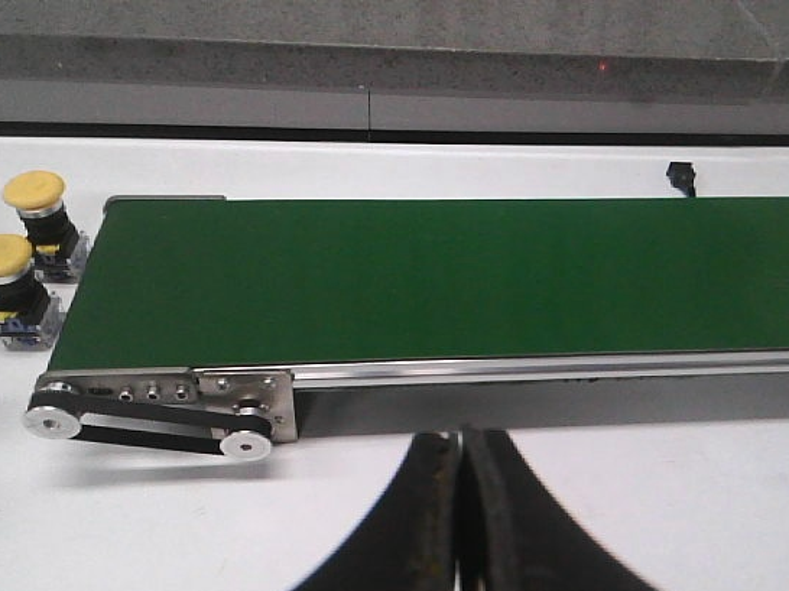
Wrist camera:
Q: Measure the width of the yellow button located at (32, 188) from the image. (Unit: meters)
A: 0.038
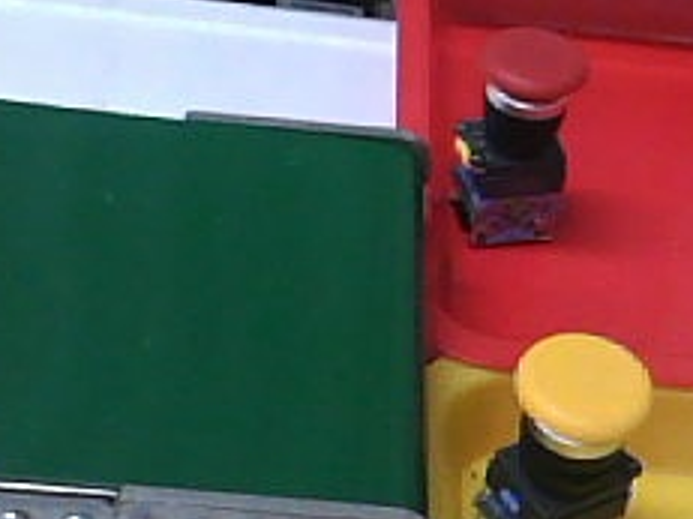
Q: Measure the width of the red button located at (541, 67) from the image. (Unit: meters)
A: 0.035
